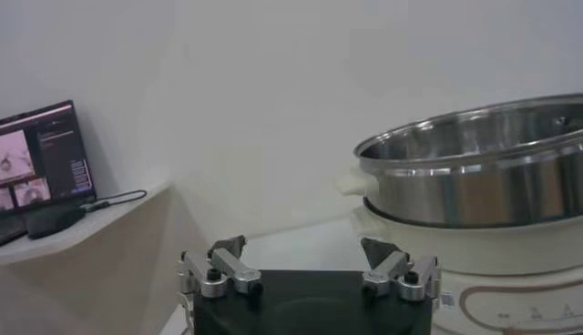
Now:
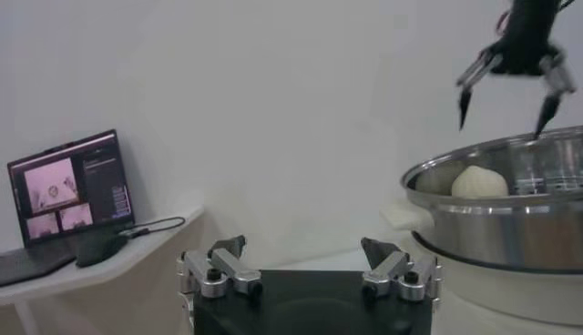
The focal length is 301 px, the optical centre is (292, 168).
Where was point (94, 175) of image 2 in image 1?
[50, 148]
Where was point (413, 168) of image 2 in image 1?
[368, 140]
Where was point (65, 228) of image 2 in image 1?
[20, 203]
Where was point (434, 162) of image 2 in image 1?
[388, 135]
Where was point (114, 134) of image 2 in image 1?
[71, 105]
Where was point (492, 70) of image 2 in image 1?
moved
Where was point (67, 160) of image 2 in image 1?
[20, 132]
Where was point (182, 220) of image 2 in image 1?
[144, 193]
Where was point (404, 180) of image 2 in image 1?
[357, 150]
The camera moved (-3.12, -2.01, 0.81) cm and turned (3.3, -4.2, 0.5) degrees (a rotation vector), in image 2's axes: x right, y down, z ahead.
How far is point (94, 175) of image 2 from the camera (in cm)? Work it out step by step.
Same point in image 1: (50, 148)
Lens distortion: small
Without the rotation = (50, 148) rotated by (-3.3, 4.2, -0.5) degrees = (85, 168)
Shift in x = 85 - 94 = -9 px, too small to triangulate
Estimated depth ≈ 80.9 cm
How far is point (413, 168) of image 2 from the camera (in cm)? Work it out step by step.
Same point in image 1: (368, 140)
Lens distortion: small
Without the rotation = (368, 140) rotated by (-3.3, 4.2, -0.5) degrees = (391, 156)
Shift in x = 391 - 413 = -22 px
Pixels from centre = 391 - 292 = 99 px
Depth = (focal length × move right - pixels from centre × move ahead) / shift = (301 × (-3.12) - 99 × 0.81) / (-22) = (-939.12 - 80.19) / (-22) = -1019.31 / (-22) = 46.3 cm
